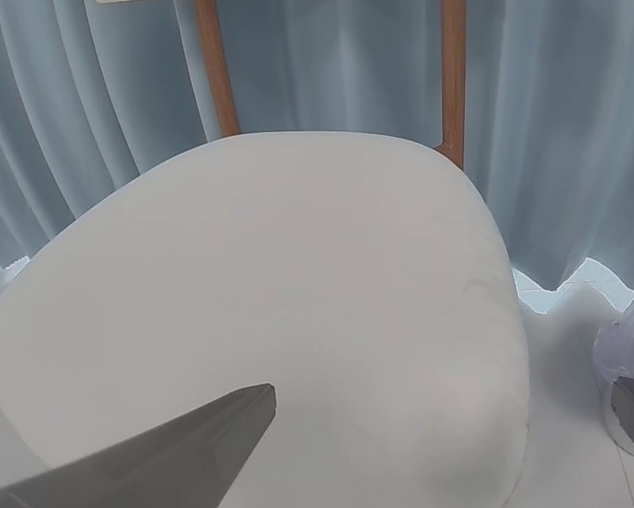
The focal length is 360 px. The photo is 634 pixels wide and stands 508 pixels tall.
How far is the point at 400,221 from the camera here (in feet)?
0.93

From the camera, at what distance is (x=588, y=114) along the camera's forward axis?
0.41 metres

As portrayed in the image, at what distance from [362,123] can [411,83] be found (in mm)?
97

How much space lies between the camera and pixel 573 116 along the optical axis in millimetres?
434

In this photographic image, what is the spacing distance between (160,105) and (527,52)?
55.6 centimetres

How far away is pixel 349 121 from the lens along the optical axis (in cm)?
52.9

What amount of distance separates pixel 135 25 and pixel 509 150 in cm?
59.4

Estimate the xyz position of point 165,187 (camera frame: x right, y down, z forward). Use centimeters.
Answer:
(-15.7, -6.3, 37.4)

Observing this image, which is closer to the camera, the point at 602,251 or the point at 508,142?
the point at 508,142

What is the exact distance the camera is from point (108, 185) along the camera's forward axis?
2.141 feet

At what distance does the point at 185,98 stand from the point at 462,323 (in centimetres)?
51.6

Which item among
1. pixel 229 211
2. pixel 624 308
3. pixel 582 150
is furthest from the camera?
pixel 624 308

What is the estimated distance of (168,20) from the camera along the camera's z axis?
45.5cm

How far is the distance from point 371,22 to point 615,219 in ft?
2.00

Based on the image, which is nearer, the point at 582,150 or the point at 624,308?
the point at 582,150

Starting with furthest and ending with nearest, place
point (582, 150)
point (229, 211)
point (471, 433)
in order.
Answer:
point (582, 150)
point (229, 211)
point (471, 433)

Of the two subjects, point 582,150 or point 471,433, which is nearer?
point 471,433

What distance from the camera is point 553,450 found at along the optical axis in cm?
48.8

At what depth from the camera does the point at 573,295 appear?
0.65m

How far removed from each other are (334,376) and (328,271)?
0.08 meters

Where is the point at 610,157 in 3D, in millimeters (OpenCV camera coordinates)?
(476, -155, 455)

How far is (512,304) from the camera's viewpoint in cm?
22.3

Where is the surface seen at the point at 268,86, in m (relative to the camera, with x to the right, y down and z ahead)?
(-0.085, -0.253, 0.542)
